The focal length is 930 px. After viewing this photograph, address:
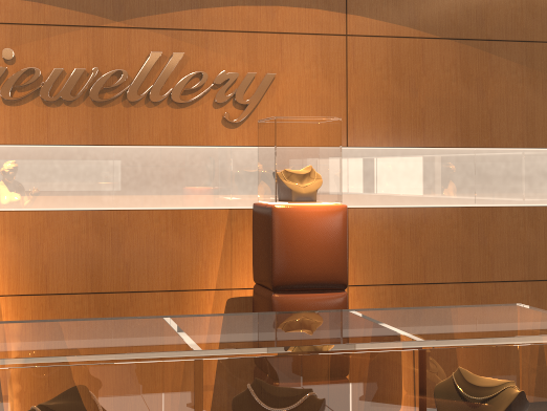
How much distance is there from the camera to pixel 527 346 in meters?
2.66

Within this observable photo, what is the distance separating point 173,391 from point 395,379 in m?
0.60

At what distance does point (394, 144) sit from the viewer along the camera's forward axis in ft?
20.6

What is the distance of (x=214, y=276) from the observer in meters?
5.98

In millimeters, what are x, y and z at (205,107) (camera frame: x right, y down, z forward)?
(-435, -630, 5931)

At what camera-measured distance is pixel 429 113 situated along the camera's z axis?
6335mm

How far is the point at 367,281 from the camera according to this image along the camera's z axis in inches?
246

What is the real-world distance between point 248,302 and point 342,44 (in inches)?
71.1

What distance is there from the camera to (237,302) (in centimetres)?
603

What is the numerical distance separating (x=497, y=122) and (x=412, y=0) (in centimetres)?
103

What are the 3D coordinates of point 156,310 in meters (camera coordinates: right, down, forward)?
(-0.74, 0.66, 5.89)

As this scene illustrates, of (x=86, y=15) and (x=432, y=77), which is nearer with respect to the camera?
(x=86, y=15)

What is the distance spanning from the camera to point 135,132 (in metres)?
5.82

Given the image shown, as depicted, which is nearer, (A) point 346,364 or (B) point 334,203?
(A) point 346,364

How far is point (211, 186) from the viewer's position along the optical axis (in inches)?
235

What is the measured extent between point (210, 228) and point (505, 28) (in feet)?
8.18

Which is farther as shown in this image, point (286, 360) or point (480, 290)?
point (480, 290)

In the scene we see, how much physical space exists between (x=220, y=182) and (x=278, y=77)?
2.60 ft

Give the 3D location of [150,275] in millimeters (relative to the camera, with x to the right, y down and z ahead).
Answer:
(-777, 437, 5874)

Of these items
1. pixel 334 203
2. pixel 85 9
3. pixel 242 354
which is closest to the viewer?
pixel 242 354

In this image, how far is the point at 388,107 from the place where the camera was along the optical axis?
626 cm

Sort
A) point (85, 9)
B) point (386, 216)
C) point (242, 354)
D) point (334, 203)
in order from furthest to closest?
point (386, 216) > point (85, 9) > point (334, 203) > point (242, 354)

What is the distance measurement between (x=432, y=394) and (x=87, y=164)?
3622 millimetres
